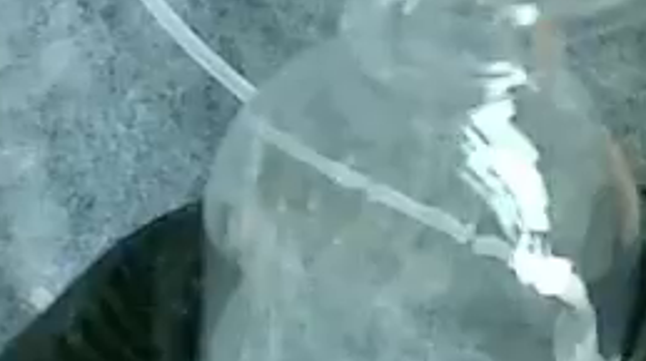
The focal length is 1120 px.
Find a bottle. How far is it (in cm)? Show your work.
Position in the image: (425, 200)
Opposite edges: (208, 237), (634, 263)
Span in the image = √((634 - 208)² + (263 - 237)²) = 427 px
True span ≈ 4.3 cm
Depth = focal length · true span / span in the image = 1120 · 4.3 / 427 = 11.3 cm
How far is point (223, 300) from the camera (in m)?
0.11
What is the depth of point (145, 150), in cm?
18.7
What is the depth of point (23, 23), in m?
0.19
